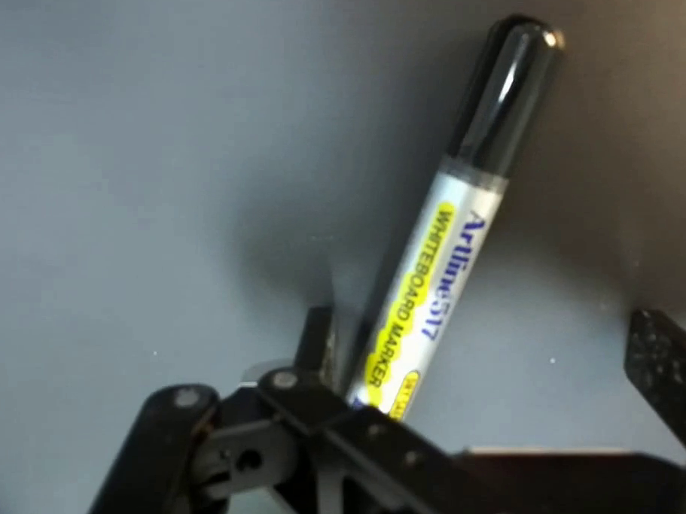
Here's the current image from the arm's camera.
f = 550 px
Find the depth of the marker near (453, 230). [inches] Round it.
Roughly 6 in from the viewpoint.
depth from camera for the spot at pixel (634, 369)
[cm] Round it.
I'd estimate 15 cm.
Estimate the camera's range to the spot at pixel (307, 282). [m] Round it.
0.17 m from the camera.
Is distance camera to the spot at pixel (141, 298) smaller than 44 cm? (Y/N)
Y
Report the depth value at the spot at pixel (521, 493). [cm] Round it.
Estimated at 8 cm.
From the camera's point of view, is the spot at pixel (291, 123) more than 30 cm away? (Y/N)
N
